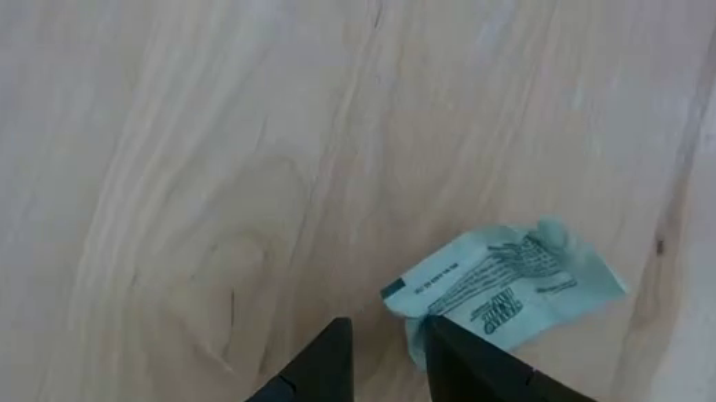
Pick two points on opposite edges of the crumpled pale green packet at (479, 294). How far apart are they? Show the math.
Actual size ≈ 5.1 cm
Edge pixels: (406, 330), (586, 244)
Size in pixels = √((586 − 406)² + (330 − 244)²) = 199 px
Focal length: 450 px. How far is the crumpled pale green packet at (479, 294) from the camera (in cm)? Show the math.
Distance = focal length × actual size ÷ size in pixels = 450 × 5.1 ÷ 199 = 11.5 cm
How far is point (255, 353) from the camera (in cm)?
10.9
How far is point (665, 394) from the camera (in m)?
0.126
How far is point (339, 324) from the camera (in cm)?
10.0
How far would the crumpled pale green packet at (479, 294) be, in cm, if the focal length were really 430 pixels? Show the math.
Distance = focal length × actual size ÷ size in pixels = 430 × 5.1 ÷ 199 = 11.0 cm
